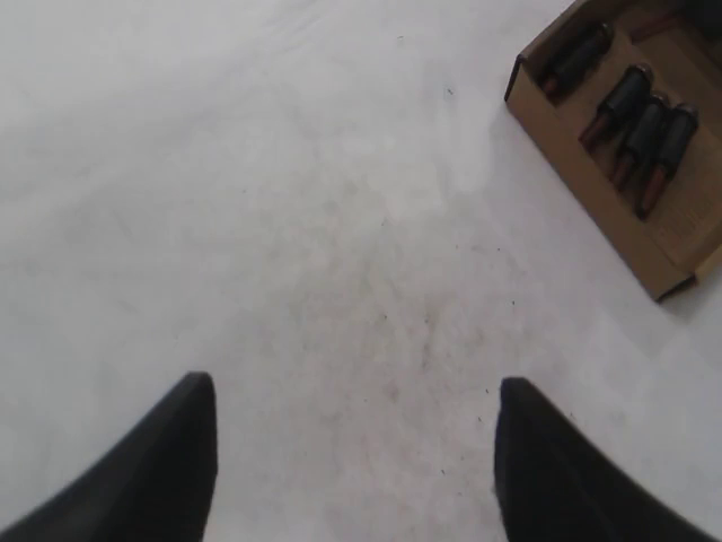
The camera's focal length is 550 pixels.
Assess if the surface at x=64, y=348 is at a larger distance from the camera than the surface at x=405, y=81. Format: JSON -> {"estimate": false}
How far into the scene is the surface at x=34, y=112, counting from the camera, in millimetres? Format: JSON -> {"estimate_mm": 358}
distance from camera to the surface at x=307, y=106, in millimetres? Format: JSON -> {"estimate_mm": 361}
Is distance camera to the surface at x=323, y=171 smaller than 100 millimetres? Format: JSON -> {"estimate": false}
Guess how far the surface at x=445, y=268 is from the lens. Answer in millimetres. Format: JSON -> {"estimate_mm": 327}
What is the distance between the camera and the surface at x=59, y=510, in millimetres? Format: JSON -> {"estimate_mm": 77}
